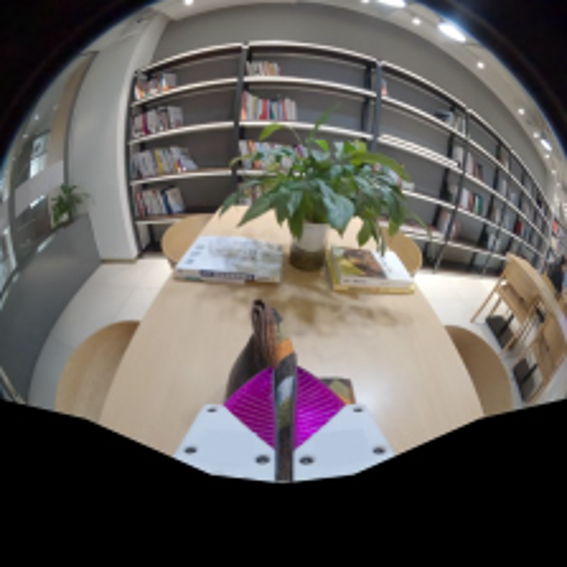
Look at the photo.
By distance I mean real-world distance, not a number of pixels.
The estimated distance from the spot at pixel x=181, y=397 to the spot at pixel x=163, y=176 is 72 inches.
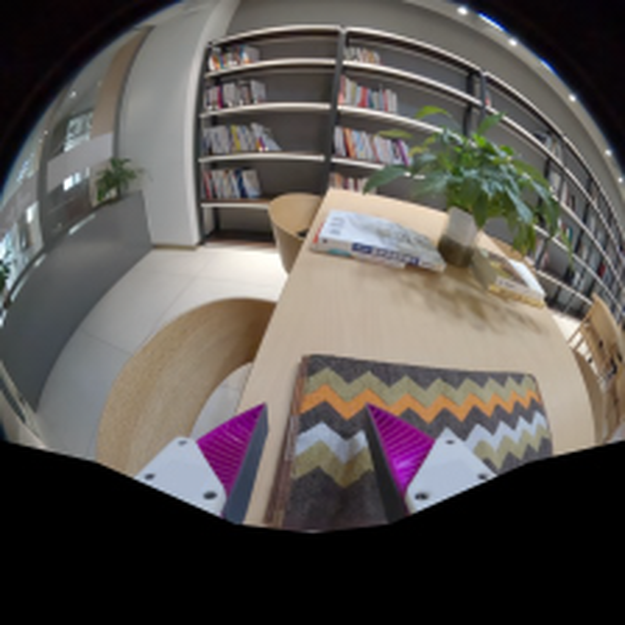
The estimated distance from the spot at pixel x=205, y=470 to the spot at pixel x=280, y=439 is 5 inches.
